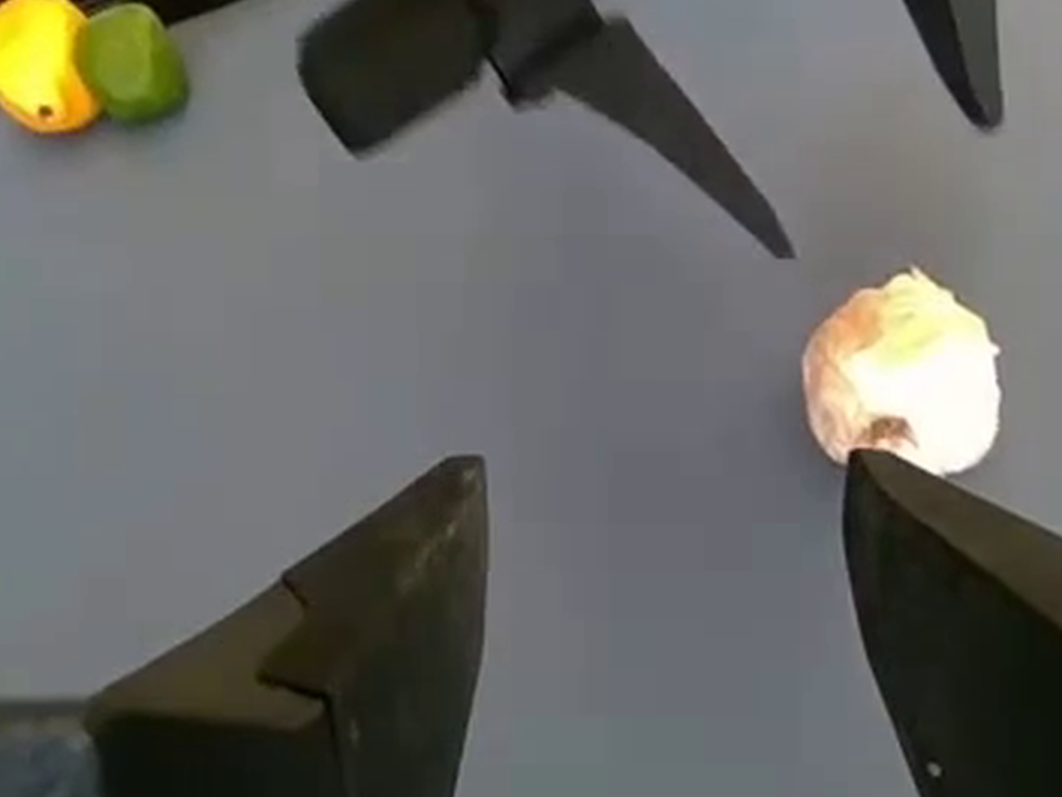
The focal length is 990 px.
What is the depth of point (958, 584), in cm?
8.0
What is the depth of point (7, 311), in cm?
37.8
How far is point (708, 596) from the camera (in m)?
0.228
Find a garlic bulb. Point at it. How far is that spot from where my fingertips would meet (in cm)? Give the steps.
Where the fingertips would meet: pixel (654, 509), depth: about 10.9 cm
Garlic bulb: pixel (898, 368), depth: about 21.2 cm
Ahead = object depth - fingertip depth = 21.2 - 10.9 = 10.3 cm
Right of the fingertips: about 6.3 cm
Down from the fingertips: about -1.3 cm
Total distance = sqrt(ahead^2 + right^2 + down^2) = sqrt(10.3^2 + 6.3^2 + (-1.3)^2) = 12.1 cm
